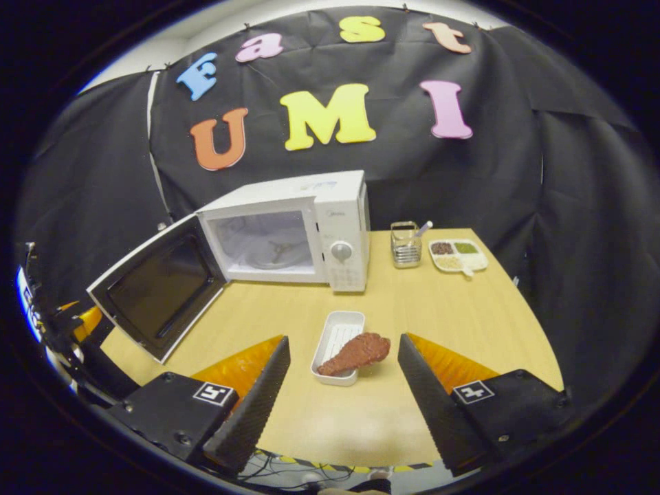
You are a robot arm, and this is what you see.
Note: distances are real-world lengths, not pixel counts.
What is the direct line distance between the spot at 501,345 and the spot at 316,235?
46.0 cm

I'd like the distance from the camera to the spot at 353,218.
40.1 cm

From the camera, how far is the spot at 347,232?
41.8 cm

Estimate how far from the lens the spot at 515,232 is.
73.6 cm

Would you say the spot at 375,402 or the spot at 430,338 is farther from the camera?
the spot at 430,338

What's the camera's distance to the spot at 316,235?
46.2 cm

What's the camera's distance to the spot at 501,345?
27.1 cm

